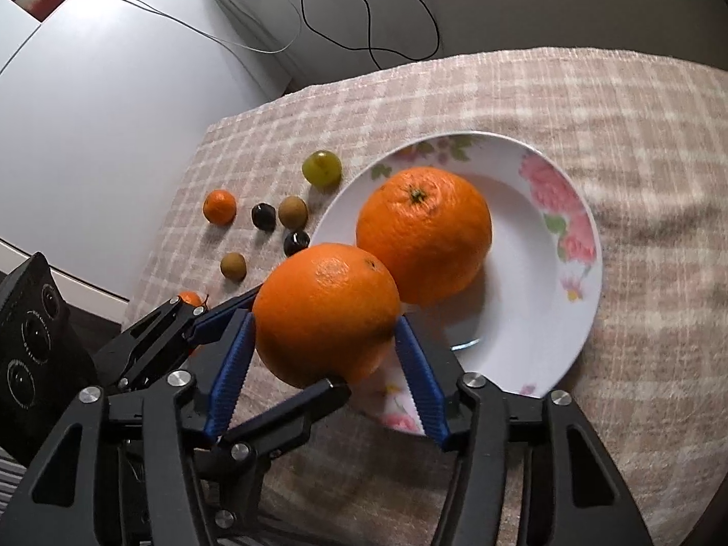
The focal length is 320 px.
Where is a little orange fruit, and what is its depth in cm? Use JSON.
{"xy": [221, 205], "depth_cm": 33.4}
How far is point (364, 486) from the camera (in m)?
0.146
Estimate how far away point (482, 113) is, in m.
0.216
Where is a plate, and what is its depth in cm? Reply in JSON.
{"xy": [519, 327], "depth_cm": 13.6}
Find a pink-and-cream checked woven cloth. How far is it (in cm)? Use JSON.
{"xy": [329, 483], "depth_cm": 15.8}
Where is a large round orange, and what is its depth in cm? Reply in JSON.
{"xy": [326, 311], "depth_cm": 11.0}
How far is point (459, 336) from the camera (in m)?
0.159
